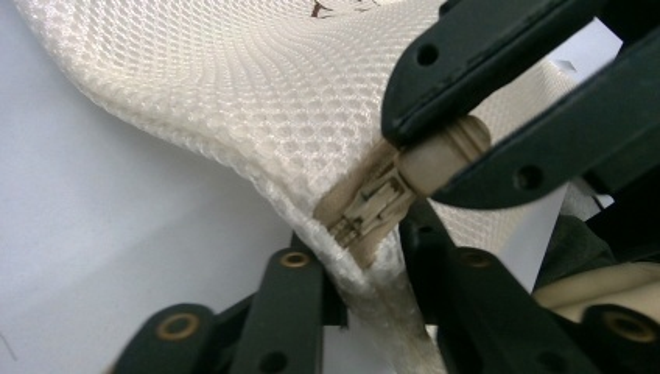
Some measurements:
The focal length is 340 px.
please estimate depth for the zipper slider located at (366, 211)
Round it. 2 inches
Camera-to-point (173, 237) range? Round it. 4 inches
Compute the depth of point (95, 239) in camera coordinates. Round it. 3 inches
How far off is point (285, 231) from whoever took this picture? Round it. 4 inches
